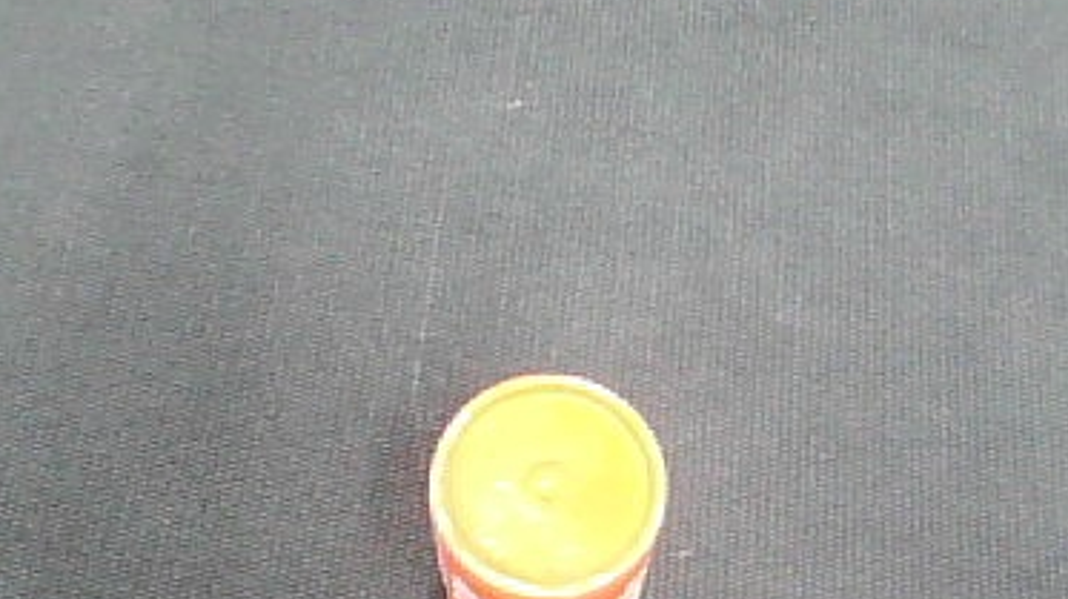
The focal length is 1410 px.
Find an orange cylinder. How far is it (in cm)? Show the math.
Position in the image: (548, 474)
Endpoints: (433, 528), (657, 528)
Apparent size = 657 - 433 = 224 px
Physical size ≈ 4.2 cm
Depth = focal length × physical size / apparent size = 1410 × 4.2 / 224 = 26.4 cm
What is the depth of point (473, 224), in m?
0.377
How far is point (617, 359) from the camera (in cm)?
36.3
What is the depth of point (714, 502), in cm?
34.8
